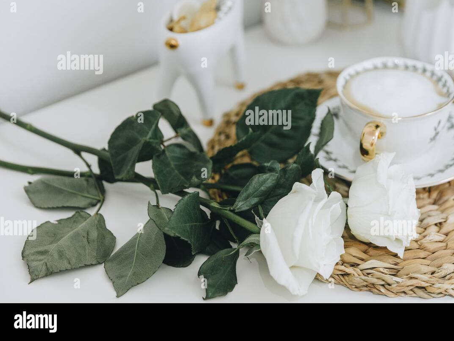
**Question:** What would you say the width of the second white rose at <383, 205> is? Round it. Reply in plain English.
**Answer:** About 2 inches, judging by the image.

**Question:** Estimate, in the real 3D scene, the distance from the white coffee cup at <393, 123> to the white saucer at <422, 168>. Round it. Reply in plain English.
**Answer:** Around 2 inches, point to point.

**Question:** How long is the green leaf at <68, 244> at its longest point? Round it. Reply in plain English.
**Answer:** Best guess, 3 inches.

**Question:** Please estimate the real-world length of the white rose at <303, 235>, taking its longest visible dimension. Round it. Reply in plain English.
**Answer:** Estimated 3 inches.

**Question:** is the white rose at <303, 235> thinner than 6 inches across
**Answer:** Yes

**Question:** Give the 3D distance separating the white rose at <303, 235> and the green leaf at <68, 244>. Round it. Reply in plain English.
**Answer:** Looks like 7 inches.

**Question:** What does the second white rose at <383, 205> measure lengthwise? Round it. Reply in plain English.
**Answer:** I make the second white rose at <383, 205> about 3 inches.

